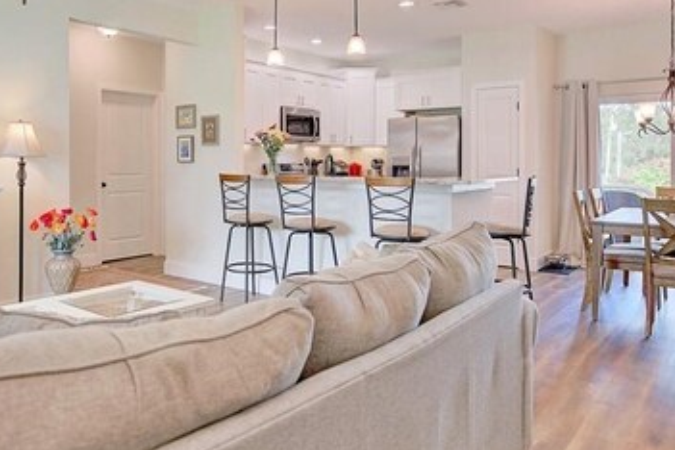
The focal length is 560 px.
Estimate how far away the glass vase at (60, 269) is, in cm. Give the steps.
Edges: (62, 250), (62, 294)
True size ≈ 29.8 cm
Size in the image = 294 − 250 = 44 px
Depth = focal length × true size ÷ size in the image = 560 × 29.8 ÷ 44 = 379.3 cm
